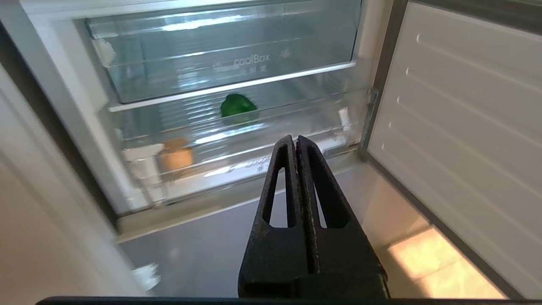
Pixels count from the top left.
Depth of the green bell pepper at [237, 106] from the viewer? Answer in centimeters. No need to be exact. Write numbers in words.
Sixty-one centimetres.
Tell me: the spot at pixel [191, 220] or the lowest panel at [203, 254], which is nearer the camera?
The spot at pixel [191, 220].
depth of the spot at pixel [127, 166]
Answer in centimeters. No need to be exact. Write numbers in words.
Fifty-three centimetres.
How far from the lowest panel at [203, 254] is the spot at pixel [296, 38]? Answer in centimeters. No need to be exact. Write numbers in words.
Fifty-five centimetres.
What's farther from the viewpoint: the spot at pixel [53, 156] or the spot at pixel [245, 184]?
The spot at pixel [245, 184].
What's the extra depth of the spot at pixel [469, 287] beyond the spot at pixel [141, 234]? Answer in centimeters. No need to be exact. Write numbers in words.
Sixty-nine centimetres.
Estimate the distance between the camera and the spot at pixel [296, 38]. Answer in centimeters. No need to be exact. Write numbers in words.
Fifty-five centimetres.
